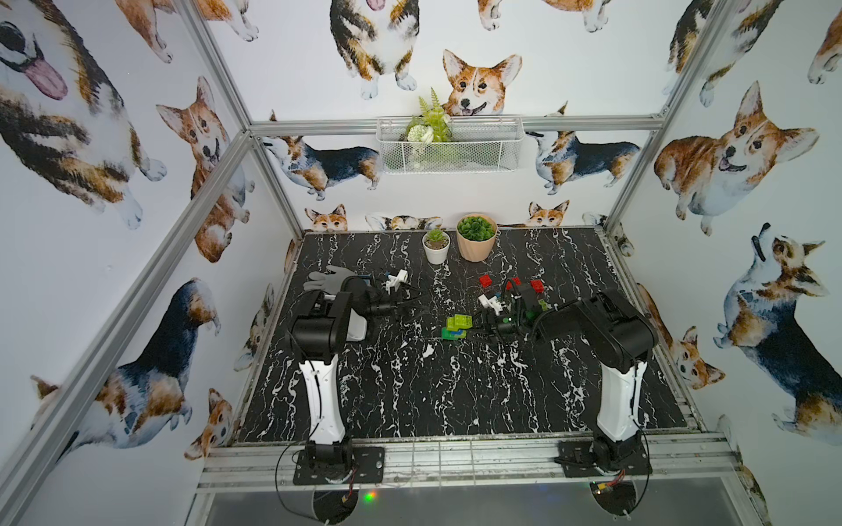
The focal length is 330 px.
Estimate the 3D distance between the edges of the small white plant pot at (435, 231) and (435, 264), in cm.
12.4
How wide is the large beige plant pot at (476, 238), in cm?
13.1
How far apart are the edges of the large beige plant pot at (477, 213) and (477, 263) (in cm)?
17.1
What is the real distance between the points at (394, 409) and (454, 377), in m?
0.175
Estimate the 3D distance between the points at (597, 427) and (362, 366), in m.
0.592
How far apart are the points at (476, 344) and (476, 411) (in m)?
0.182
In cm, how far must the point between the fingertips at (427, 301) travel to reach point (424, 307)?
4.9
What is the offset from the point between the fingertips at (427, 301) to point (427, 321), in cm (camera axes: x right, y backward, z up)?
-0.5, -9.0, -7.2
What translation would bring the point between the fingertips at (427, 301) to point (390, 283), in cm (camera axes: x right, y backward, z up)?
-10.5, -1.9, 5.0
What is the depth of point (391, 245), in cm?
120.5
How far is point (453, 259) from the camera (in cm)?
115.8
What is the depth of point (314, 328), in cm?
57.4
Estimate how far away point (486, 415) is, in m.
0.828
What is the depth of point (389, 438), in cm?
79.9
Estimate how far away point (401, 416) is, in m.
0.827
